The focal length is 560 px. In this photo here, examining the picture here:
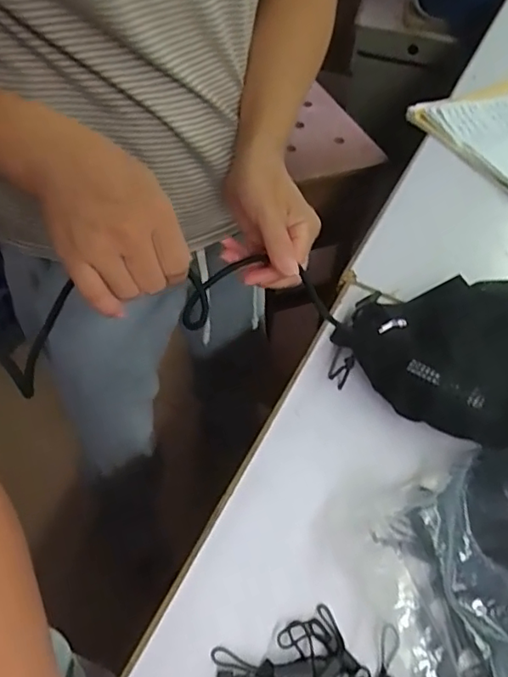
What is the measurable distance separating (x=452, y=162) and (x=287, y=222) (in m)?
0.368

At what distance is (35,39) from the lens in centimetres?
39.8

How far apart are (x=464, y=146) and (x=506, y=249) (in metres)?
0.175

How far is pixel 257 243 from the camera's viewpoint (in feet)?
1.623

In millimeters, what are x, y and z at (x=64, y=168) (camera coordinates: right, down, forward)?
(-115, -103, 334)

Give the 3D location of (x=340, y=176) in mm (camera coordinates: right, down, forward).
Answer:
(168, -320, 1083)

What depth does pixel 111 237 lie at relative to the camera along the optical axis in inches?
13.38

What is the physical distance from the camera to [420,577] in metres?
0.396

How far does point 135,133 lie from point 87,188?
153 millimetres

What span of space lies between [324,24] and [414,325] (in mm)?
295

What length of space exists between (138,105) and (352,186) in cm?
73.4

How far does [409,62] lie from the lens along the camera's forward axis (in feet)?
6.097

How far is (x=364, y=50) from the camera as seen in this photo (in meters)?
1.834

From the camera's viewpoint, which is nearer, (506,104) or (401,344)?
(401,344)

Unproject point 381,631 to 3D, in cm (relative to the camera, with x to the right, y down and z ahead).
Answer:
(8.2, 18.6, 37.2)

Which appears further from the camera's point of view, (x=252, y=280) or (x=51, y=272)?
(x=51, y=272)

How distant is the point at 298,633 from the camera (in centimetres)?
36.5

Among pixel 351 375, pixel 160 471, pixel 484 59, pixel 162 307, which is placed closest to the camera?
pixel 351 375

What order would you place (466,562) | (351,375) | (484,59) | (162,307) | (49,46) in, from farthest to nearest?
(484,59) > (162,307) > (351,375) > (49,46) > (466,562)

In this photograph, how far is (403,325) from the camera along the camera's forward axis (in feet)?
1.511

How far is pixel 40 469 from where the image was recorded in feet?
3.973

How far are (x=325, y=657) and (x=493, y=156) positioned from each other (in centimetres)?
64.0

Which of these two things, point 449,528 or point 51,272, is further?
point 51,272
